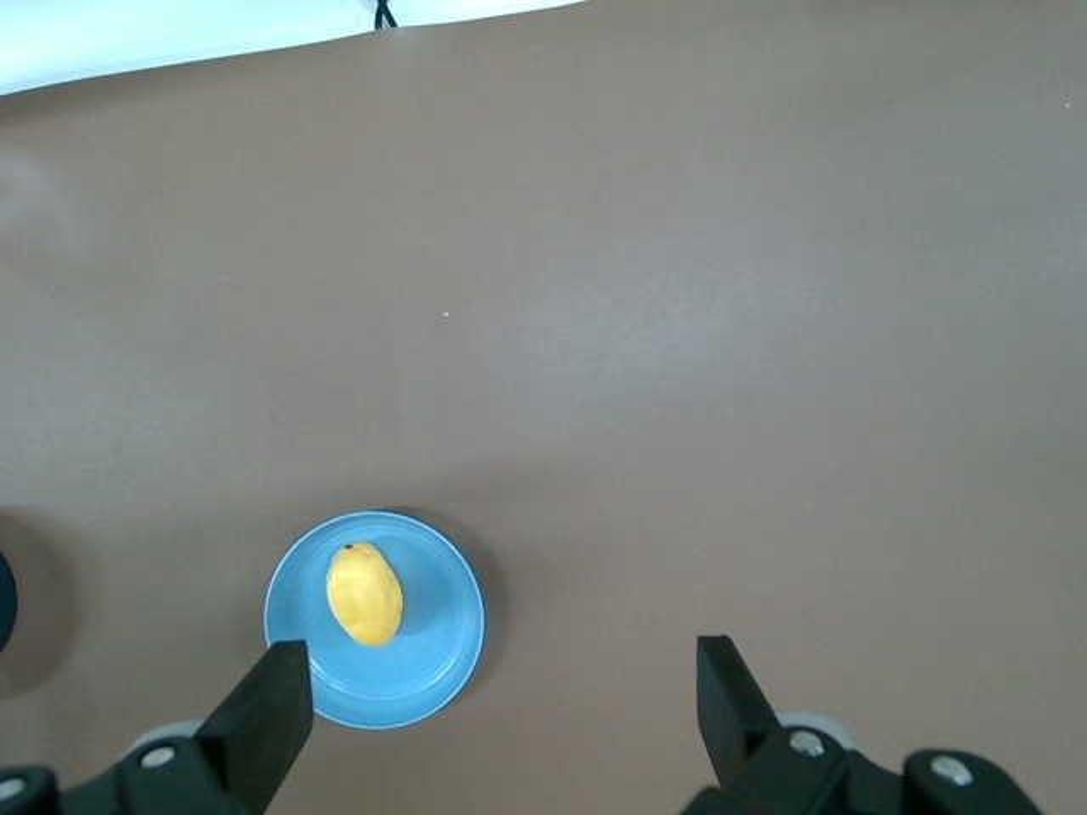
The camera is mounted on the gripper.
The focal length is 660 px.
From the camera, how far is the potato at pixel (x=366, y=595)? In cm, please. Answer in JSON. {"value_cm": 56.2}
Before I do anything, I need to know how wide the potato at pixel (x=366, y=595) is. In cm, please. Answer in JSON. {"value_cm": 6.3}
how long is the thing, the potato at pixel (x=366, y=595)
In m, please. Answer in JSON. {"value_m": 0.090}
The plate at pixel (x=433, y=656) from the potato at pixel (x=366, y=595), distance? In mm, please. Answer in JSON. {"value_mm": 97}
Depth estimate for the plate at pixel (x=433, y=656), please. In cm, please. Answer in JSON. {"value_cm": 60.7}
